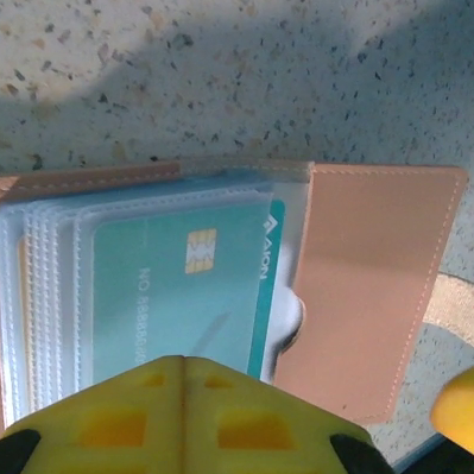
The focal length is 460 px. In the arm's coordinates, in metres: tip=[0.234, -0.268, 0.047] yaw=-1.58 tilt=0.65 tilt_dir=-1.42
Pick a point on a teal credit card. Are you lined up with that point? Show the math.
Teal credit card: pixel (175, 276)
Spot straight below the gripper: (128, 331)
Offset right in the picture ≈ 0.013 m
Offset up in the picture ≈ 0.011 m
Picture right, in the arm's axes = (cos(yaw), sin(yaw)) = (cos(-1.58), sin(-1.58)) = (-0.009, -1.000)
Picture up, in the arm's axes = (-sin(yaw), cos(yaw)) = (1.000, -0.009)
Move = offset right · picture right + offset up · picture up = 0.013 · (-0.009, -1.000) + 0.011 · (1.000, -0.009) = (0.011, -0.013) m
Goal = tip + move = (0.234, -0.268) + (0.011, -0.013) = (0.245, -0.281) m
Distance to move = √(0.011² + (-0.013)²) = 0.017 m
Lined up (within 0.02 m)? 0.017 < 0.02, so yes
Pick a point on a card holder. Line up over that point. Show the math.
Card holder: pixel (362, 291)
Spot straight below the gripper: (128, 331)
Offset right in the picture ≈ 0.085 m
Offset up in the picture ≈ -0.015 m (measured parallel to the ground, though from here the point appears above the landing spot)
Picture right, in the arm's axes = (cos(yaw), sin(yaw)) = (cos(-1.58), sin(-1.58)) = (-0.009, -1.000)
Picture up, in the arm's axes = (-sin(yaw), cos(yaw)) = (1.000, -0.009)
Move = offset right · picture right + offset up · picture up = 0.085 · (-0.009, -1.000) + (-0.015) · (1.000, -0.009) = (-0.016, -0.085) m
Goal = tip + move = (0.234, -0.268) + (-0.016, -0.085) = (0.218, -0.353) m
Distance to move = √((-0.016)² + (-0.085)²) = 0.086 m
Lined up before moving (within 0.02 m)? 0.086 ≥ 0.02, so no
